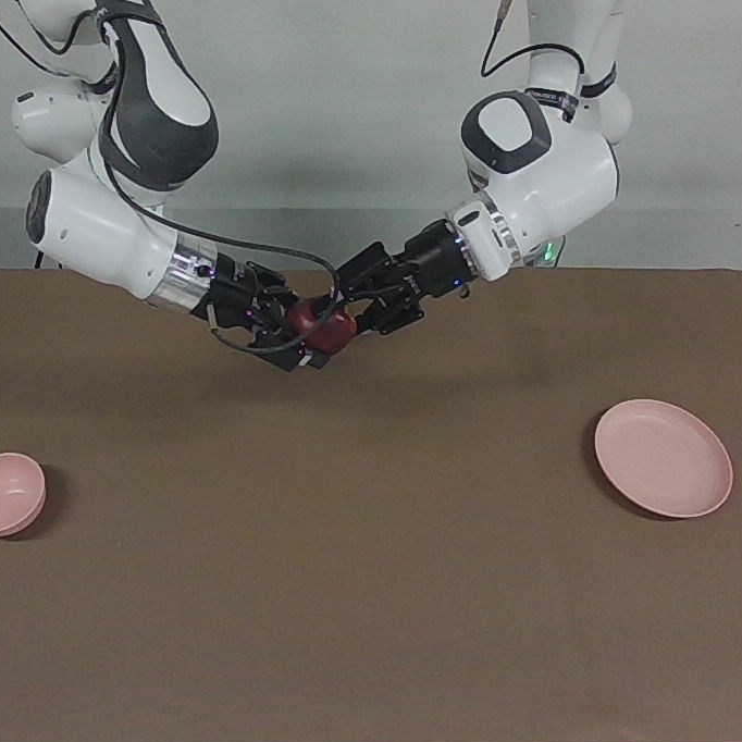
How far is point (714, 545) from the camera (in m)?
0.932
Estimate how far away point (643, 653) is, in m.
0.842
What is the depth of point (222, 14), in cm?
148.5
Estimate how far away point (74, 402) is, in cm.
106.2
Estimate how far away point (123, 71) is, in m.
0.627
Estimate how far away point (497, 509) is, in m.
0.962
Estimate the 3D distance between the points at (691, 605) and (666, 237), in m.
1.504
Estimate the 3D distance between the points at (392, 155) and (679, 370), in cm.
97.9
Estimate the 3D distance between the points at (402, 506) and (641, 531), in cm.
33.6
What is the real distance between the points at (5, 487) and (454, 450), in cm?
66.1
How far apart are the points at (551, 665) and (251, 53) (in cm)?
140.6
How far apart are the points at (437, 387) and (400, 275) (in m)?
0.391
